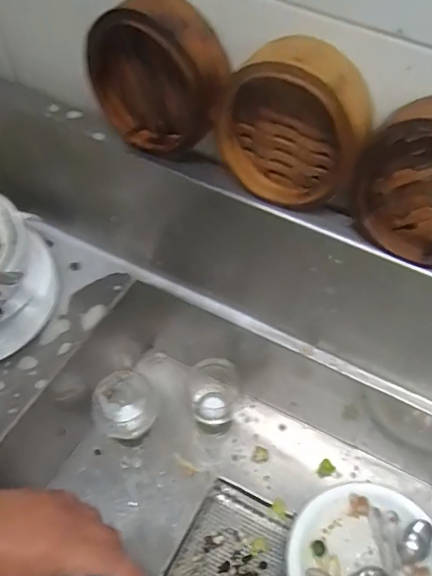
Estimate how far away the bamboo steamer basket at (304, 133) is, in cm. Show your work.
Edges: (294, 34), (294, 209)
Physical size ≈ 17.0 cm
Apparent size = 209 − 34 = 175 px
Focal length ≈ 490 px
Depth = focal length × physical size ÷ apparent size = 490 × 17.0 ÷ 175 = 47.6 cm
